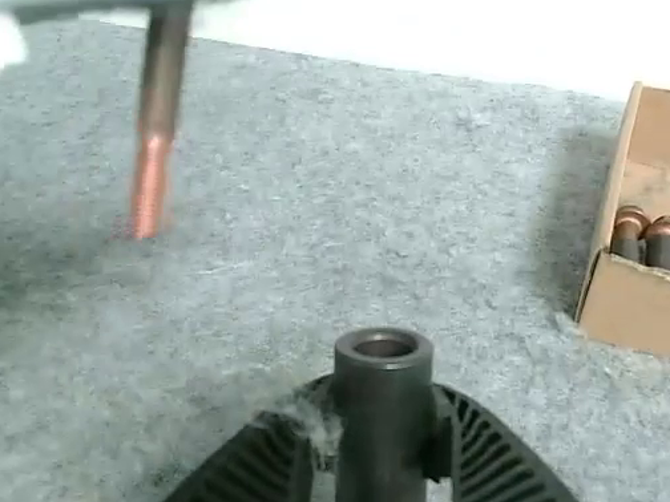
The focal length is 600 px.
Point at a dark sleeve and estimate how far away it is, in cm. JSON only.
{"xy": [382, 420], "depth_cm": 10.9}
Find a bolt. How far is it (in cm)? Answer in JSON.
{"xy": [152, 126], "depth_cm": 15.7}
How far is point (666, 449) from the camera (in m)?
0.23
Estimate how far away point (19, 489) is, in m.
0.20
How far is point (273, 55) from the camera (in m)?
0.49
